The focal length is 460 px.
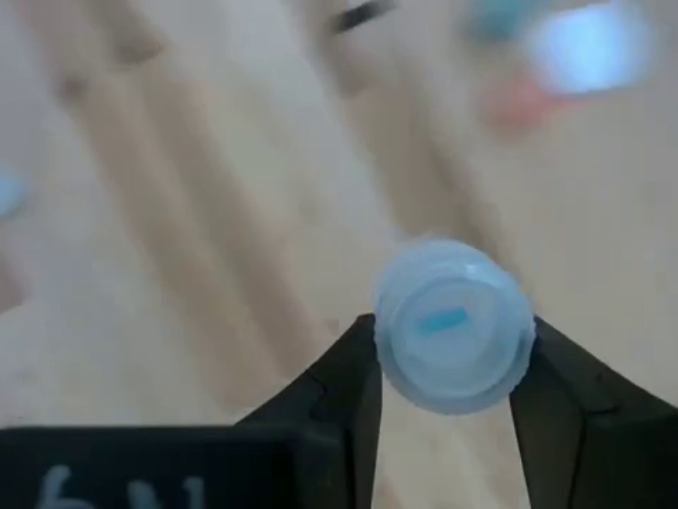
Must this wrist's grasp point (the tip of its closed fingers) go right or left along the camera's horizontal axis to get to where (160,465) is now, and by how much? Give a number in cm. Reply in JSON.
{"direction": "left", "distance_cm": 3.7}

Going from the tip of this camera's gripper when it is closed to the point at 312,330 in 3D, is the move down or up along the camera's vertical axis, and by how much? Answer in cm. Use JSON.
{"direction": "down", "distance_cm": 3.8}

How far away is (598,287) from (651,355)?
5.8 cm

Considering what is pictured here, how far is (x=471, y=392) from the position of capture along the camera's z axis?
0.088m

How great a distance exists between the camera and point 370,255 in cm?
34.7

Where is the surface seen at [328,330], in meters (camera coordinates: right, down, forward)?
(-0.007, 0.058, 0.354)

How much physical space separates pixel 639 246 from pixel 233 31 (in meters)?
0.312

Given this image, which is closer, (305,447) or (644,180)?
(305,447)

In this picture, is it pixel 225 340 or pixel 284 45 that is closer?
pixel 284 45

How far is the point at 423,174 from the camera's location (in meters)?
0.340

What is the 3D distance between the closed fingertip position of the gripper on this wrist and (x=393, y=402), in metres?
0.270

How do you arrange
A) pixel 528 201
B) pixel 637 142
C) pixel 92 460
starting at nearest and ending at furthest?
pixel 92 460, pixel 637 142, pixel 528 201

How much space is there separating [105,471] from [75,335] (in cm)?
36.8

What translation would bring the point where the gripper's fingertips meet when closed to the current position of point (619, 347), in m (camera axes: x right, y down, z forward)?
(0.158, 0.041, 0.169)

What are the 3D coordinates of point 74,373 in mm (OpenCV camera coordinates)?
(-195, 89, 362)

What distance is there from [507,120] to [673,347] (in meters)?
0.195

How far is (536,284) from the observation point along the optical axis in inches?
11.65

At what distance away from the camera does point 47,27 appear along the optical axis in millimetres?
338

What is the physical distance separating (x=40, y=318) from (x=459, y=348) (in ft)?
1.193

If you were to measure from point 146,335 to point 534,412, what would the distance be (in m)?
0.334

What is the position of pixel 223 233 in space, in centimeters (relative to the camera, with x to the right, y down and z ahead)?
(-8.3, -1.5, 34.9)

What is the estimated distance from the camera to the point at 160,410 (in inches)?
14.30

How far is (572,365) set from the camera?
72 millimetres

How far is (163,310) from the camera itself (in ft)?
1.166

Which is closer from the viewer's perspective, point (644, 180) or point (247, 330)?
point (644, 180)

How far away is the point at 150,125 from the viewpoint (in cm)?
34.2

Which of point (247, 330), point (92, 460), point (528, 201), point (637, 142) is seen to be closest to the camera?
point (92, 460)
